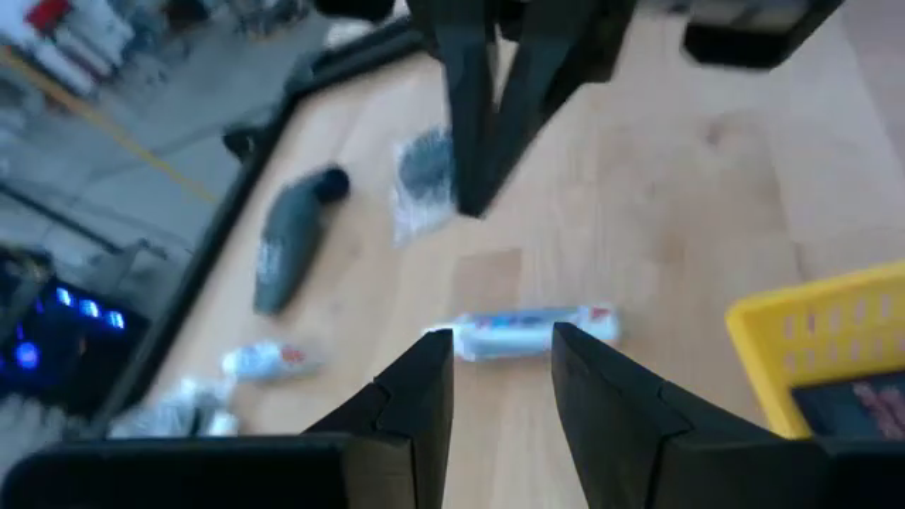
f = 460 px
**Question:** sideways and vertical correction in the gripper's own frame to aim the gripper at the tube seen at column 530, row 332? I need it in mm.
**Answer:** Go 28 mm right and 61 mm down.

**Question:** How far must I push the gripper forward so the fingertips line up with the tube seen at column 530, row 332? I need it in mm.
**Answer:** Around 112 mm forward.

